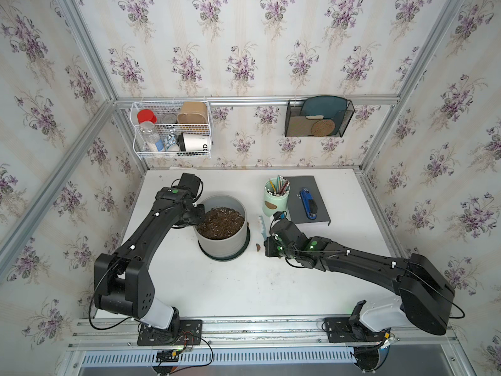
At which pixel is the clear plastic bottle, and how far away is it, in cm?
(150, 134), 87.2 cm
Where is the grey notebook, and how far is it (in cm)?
(306, 205), 101.0 cm
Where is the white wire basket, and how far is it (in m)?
(161, 131), 0.958 m
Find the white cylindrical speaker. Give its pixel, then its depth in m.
(186, 142), 0.932 m
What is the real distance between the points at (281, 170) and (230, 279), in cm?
63.6
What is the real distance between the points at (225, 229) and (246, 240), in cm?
10.4
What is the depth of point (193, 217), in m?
0.730
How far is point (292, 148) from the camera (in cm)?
119.8
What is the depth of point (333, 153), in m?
1.224
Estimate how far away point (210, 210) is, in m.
0.938
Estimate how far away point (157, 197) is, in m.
0.582
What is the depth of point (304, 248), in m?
0.623
